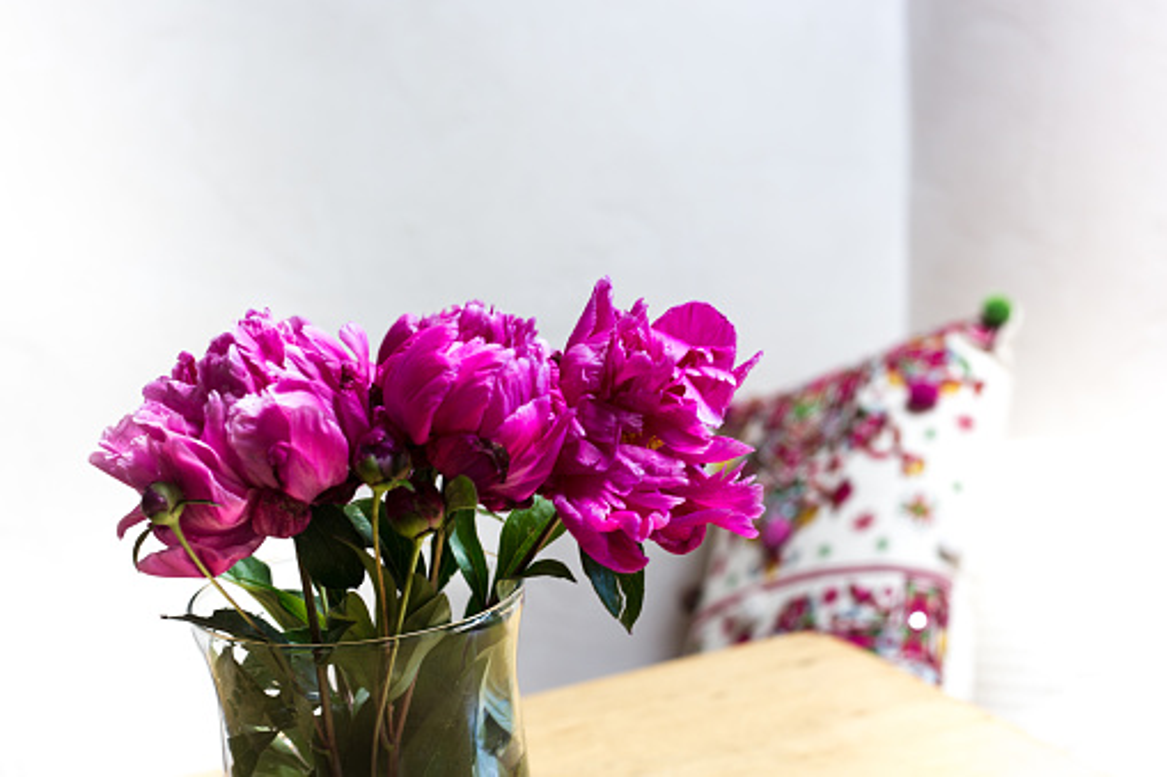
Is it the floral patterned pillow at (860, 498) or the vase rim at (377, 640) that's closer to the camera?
vase rim

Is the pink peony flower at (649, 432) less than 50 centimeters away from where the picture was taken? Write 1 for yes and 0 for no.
0

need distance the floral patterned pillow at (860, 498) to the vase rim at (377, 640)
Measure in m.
1.131

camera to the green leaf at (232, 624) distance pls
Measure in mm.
798

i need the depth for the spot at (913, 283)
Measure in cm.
242.7

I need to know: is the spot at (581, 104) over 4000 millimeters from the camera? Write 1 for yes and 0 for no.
0

